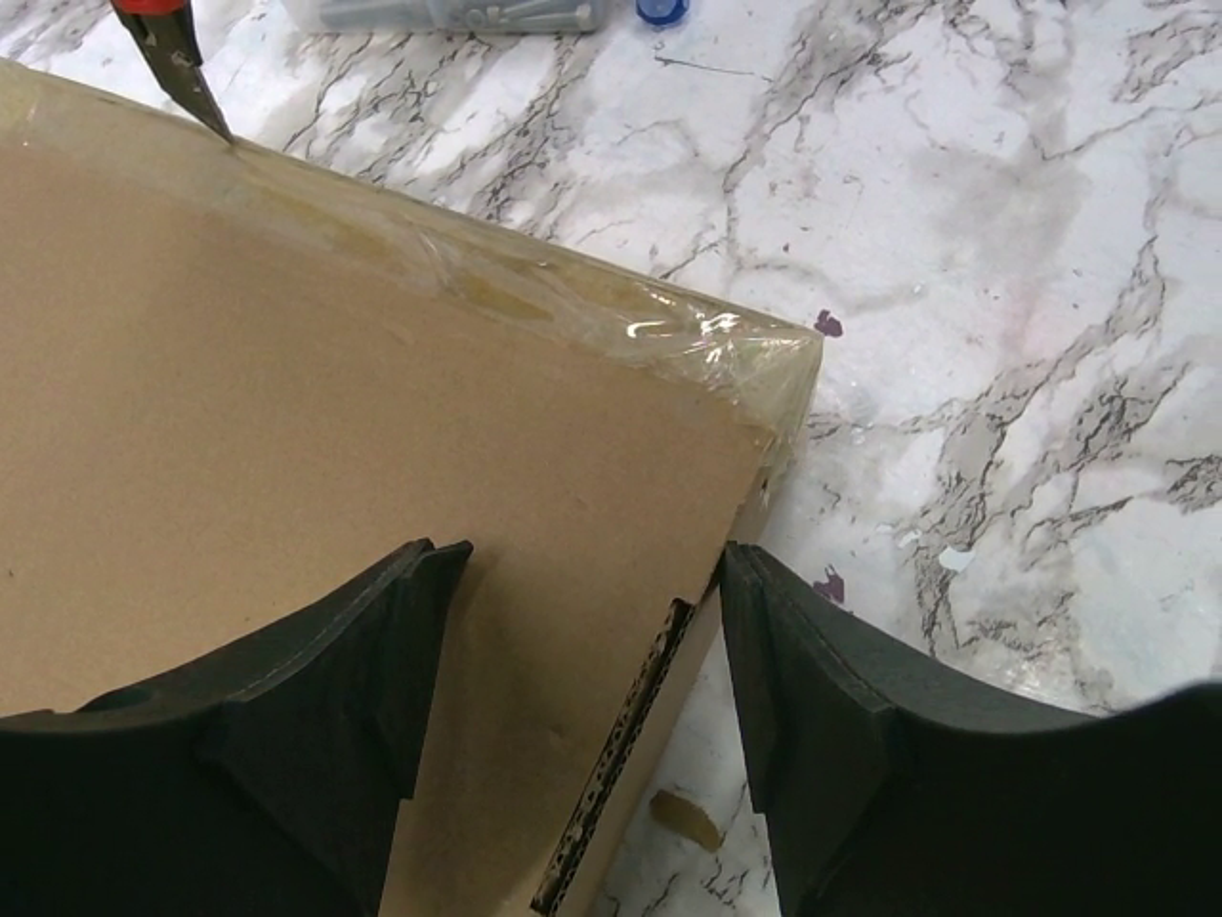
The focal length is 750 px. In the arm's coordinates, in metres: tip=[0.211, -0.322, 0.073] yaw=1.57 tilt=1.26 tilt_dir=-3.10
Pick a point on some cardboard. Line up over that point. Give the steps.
Cardboard: at (249, 335)
Spot straight below the gripper: (583, 563)
Gap right in the image ≈ -0.083 m
Gap up in the image ≈ 0.059 m
Image right, in the arm's axes = (cos(yaw), sin(yaw)) = (cos(1.57), sin(1.57)) = (0.001, 1.000)
Image up, in the arm's axes = (-sin(yaw), cos(yaw)) = (-1.000, 0.001)
Move = gap right × image right + gap up × image up = -0.083 × (0.001, 1.000) + 0.059 × (-1.000, 0.001) = (-0.059, -0.083) m
Target = tip + move = (0.211, -0.322) + (-0.059, -0.083) = (0.152, -0.405) m
Length of the move = √((-0.059)² + (-0.083)²) = 0.102 m
Lined up to begin with (within 0.02 m)? 0.102 ≥ 0.02, so no
